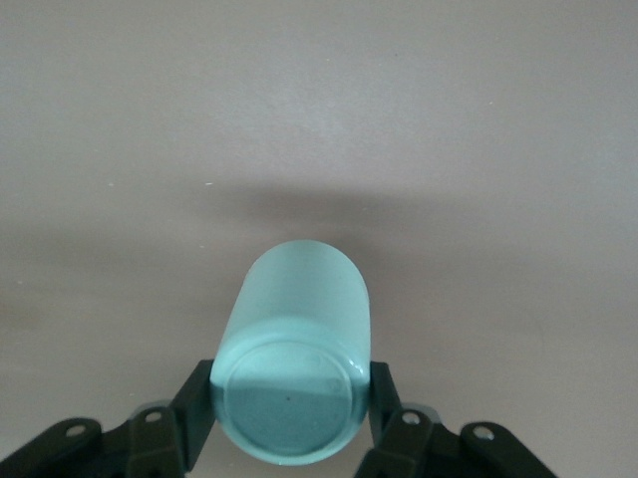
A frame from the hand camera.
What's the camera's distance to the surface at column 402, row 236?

Depth: 352 mm.

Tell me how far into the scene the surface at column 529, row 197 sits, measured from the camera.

344 mm or so.

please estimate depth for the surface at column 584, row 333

It's roughly 372 mm from the lens.

